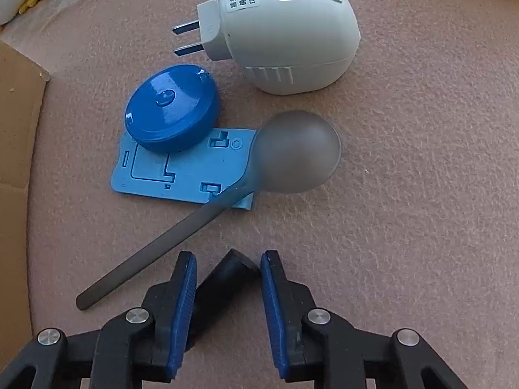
**Question:** Gust hitting the blue round disc on its centre-facing side: would it move left or right in the photo?
Options: right | left
**Answer:** left

**Question:** A hand reaching in from which edge of the photo is more likely to knock the blue round disc, left or right?
Options: right | left
**Answer:** left

